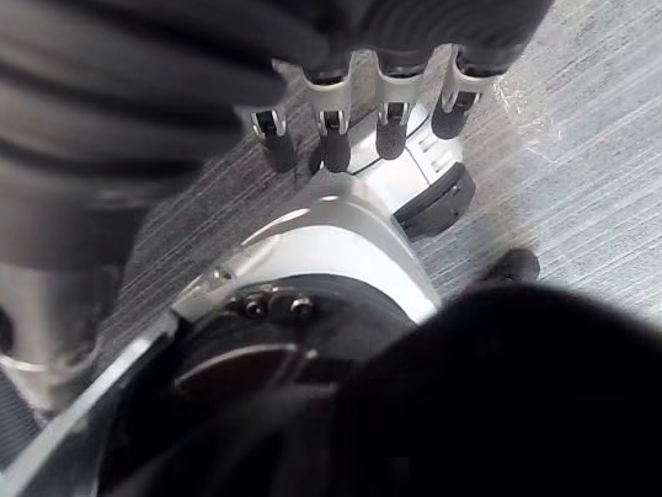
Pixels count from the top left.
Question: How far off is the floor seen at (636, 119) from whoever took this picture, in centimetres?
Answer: roughly 59.1 cm

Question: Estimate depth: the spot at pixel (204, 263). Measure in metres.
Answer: roughly 0.733 m

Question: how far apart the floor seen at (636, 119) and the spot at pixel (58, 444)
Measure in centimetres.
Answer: roughly 77.7 cm

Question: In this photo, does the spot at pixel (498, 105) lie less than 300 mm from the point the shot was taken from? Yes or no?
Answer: no

